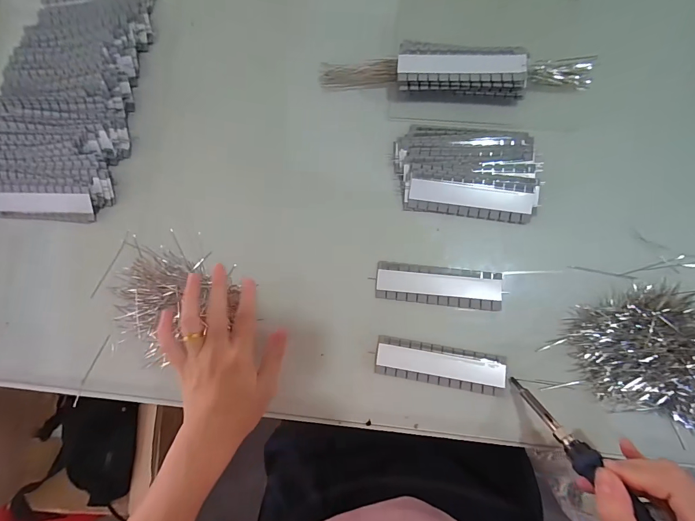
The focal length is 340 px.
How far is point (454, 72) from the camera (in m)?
0.36
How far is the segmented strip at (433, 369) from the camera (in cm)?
34.9
